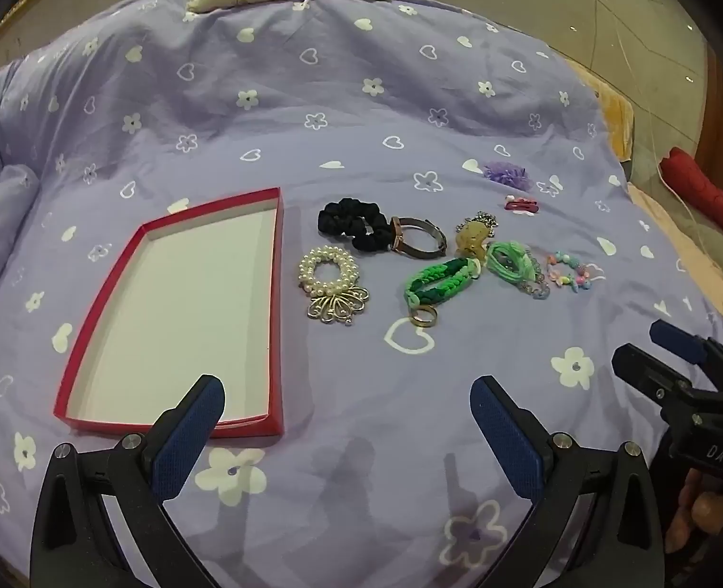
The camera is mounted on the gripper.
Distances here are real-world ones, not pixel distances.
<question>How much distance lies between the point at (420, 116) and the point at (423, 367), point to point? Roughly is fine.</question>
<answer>518 mm.</answer>
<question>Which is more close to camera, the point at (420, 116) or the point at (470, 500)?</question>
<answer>The point at (470, 500).</answer>
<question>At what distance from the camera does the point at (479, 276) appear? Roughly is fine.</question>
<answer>271 mm.</answer>
